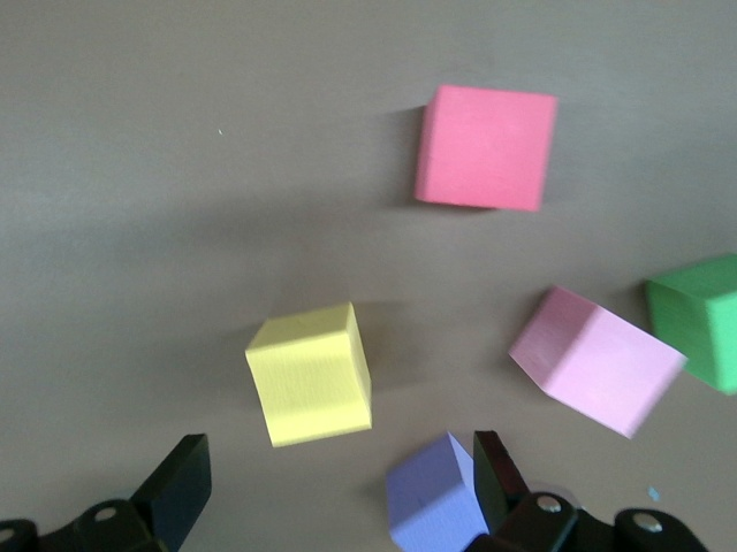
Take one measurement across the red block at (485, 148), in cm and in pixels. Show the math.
Actual size ≈ 5.9 cm
Edge pixels: (479, 207), (492, 89)
Size in pixels = sqrt((492 - 479)^2 + (207 - 89)^2) = 119 px
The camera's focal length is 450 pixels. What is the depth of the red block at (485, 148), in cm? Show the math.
Distance = focal length * actual size / size in pixels = 450 * 5.9 / 119 = 22.3 cm
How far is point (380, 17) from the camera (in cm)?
26.8
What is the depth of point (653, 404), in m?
0.326
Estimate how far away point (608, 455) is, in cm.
33.4
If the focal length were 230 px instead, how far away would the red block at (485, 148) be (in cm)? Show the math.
Distance = focal length * actual size / size in pixels = 230 * 5.9 / 119 = 11.4 cm
